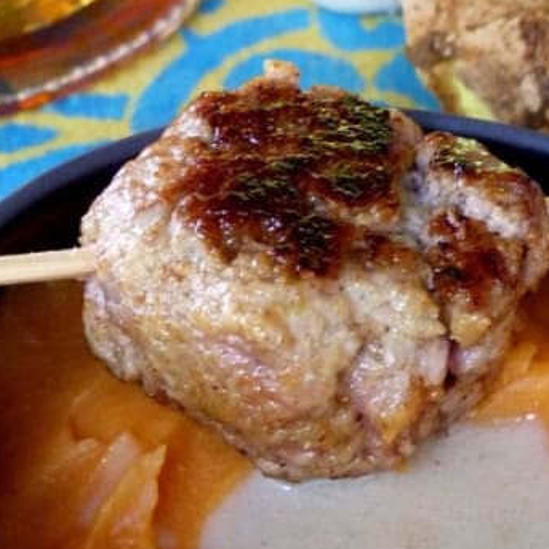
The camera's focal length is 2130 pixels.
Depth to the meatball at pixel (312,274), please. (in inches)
9.2
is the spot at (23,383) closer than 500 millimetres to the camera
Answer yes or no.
yes
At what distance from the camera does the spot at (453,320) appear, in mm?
241
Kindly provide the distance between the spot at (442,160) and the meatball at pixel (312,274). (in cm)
2.6
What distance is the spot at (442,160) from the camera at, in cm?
25.0
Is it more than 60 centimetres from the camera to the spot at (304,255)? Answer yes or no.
no
